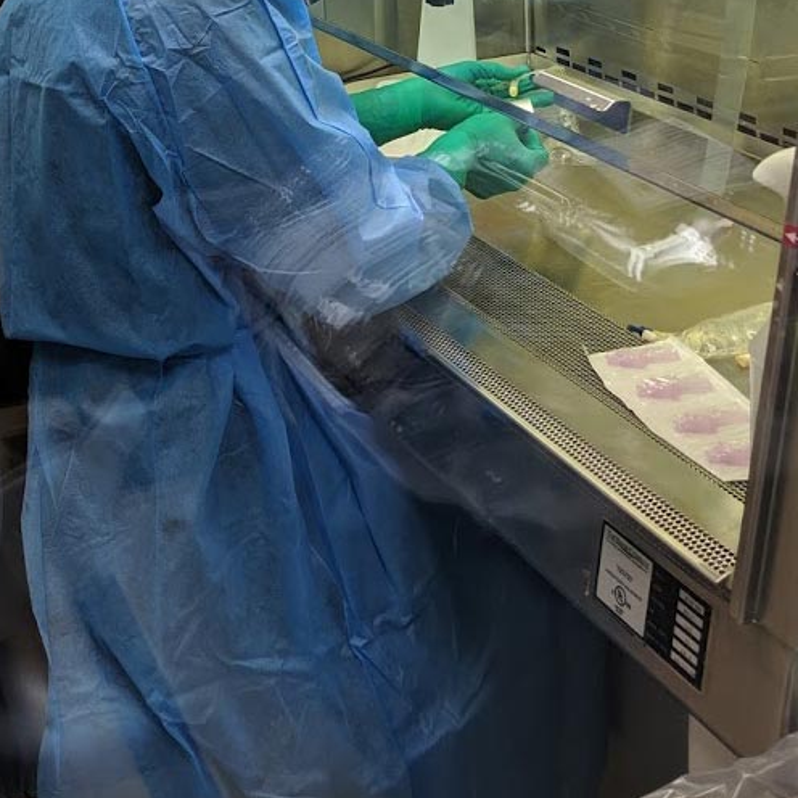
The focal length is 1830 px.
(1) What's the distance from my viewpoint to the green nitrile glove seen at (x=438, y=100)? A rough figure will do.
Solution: The depth is 2.1 m.
